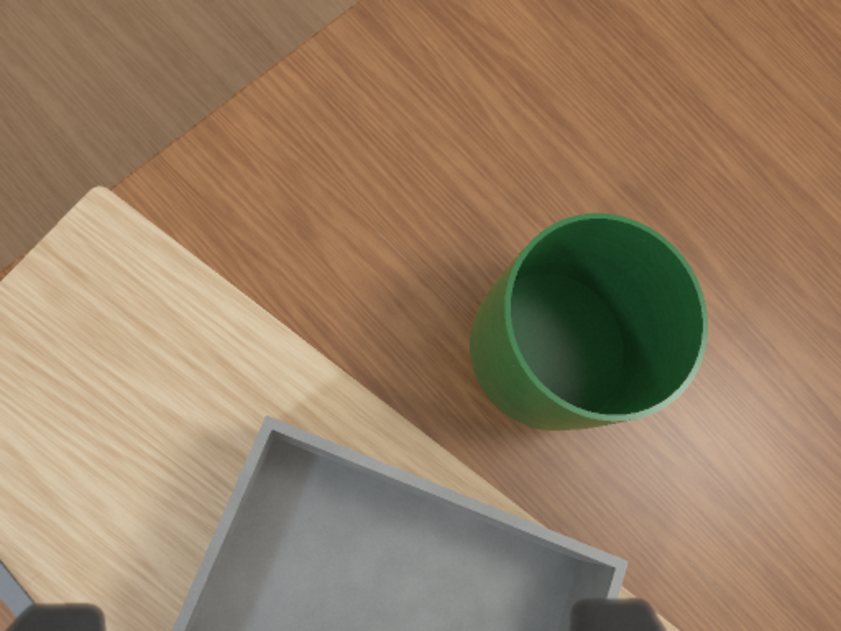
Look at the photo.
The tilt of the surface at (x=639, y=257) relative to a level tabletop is 89 degrees.
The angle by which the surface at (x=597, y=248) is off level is 89 degrees.
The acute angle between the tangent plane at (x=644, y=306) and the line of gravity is 2 degrees.
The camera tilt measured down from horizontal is 74 degrees.
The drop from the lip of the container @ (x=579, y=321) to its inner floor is 4 inches.
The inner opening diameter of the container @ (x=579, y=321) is 4 inches.
